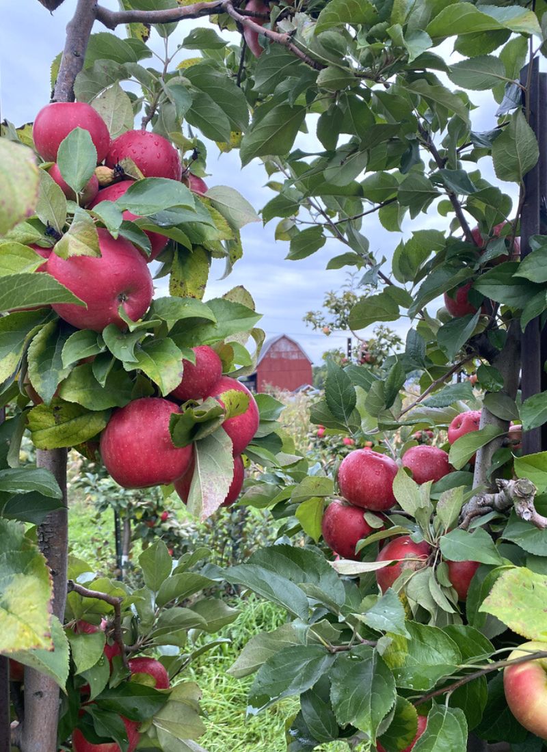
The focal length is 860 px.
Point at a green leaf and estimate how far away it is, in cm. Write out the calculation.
Position in the image: (362, 690)
Endpoints: (359, 645), (366, 733)
Size in the image = √((366 − 359)² + (733 − 645)²) = 88 px
Actual size ≈ 7.7 cm
Distance from the camera = focal length × actual size / size in the image = 860 × 7.7 / 88 = 75.2 cm
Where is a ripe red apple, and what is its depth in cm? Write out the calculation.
Position in the image: (104, 284)
Endpoints: (51, 306), (150, 273)
Size in the image = √((150 − 51)² + (306 − 273)²) = 104 px
Actual size ≈ 9.2 cm
Distance from the camera = focal length × actual size / size in the image = 860 × 9.2 / 104 = 76.1 cm
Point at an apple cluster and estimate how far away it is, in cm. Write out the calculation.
Position in the image: (135, 301)
Endpoints: (81, 102), (186, 499)
Size in the image = √((186 − 81)² + (499 − 102)²) = 411 px
Actual size ≈ 37.9 cm
Distance from the camera = focal length × actual size / size in the image = 860 × 37.9 / 411 = 79.3 cm
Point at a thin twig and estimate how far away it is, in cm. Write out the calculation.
Position in the image: (111, 602)
Endpoints: (73, 580), (128, 667)
Size in the image = √((128 − 73)² + (667 − 580)²) = 103 px
Actual size ≈ 11.0 cm
Distance from the camera = focal length × actual size / size in the image = 860 × 11.0 / 103 = 91.8 cm
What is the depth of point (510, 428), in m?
1.038
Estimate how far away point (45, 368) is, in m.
0.752
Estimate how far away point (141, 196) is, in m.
0.752
